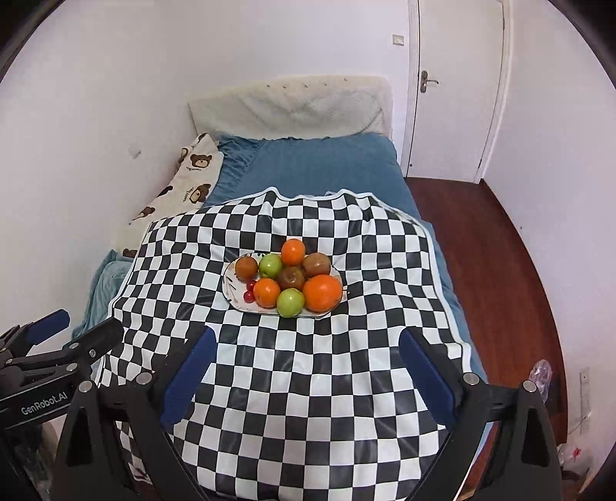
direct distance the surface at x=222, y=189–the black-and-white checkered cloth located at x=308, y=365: 1.19 m.
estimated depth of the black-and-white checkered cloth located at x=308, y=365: 0.42 m.
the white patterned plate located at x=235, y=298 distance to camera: 0.51 m.
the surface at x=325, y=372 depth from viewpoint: 0.41 m.
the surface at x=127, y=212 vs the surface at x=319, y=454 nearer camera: The surface at x=319, y=454.
